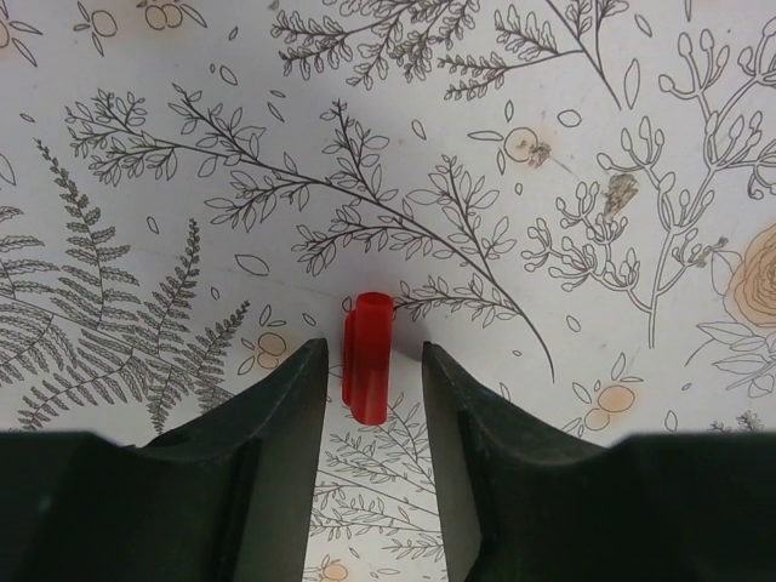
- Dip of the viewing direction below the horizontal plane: 66 degrees
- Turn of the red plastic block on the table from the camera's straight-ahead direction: 8 degrees
